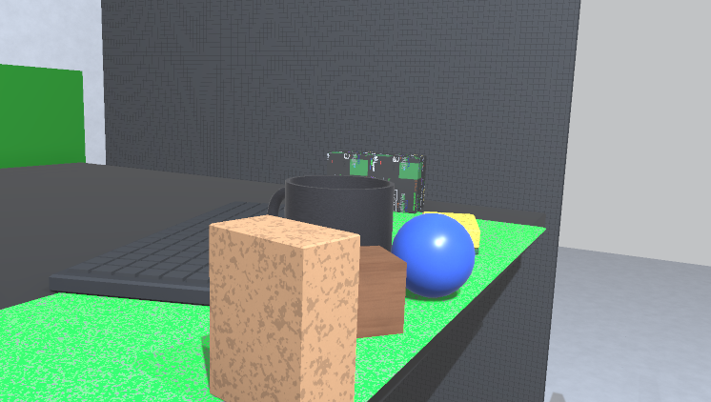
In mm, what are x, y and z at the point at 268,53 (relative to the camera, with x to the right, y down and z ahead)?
(-173, -293, 1165)

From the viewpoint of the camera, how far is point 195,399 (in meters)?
0.293

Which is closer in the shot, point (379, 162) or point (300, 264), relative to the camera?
point (300, 264)

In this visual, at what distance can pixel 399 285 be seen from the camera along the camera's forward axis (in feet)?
1.245

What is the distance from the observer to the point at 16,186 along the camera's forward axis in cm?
95.2

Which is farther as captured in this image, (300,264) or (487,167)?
(487,167)

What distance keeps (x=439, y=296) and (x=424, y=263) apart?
3.8cm

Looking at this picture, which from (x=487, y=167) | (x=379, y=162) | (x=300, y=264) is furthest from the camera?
(x=487, y=167)

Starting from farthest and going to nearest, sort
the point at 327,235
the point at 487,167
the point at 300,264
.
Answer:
the point at 487,167, the point at 327,235, the point at 300,264

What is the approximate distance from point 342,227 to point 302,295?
0.601ft

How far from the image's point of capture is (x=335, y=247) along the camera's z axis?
0.260 metres

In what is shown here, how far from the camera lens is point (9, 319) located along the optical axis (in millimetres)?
390

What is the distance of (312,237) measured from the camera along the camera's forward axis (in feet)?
0.858

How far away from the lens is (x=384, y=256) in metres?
0.392

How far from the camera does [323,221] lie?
0.429 meters

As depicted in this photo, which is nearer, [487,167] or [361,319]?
[361,319]

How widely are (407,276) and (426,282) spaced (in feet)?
0.050

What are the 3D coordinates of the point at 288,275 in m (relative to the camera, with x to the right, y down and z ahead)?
(-0.029, 0.032, 0.252)

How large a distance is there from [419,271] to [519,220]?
420mm

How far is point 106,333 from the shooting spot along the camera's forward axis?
1.219 ft

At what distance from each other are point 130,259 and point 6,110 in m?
0.876

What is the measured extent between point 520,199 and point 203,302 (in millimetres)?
676

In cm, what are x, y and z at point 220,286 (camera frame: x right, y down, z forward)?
(-6.5, 4.1, 28.4)
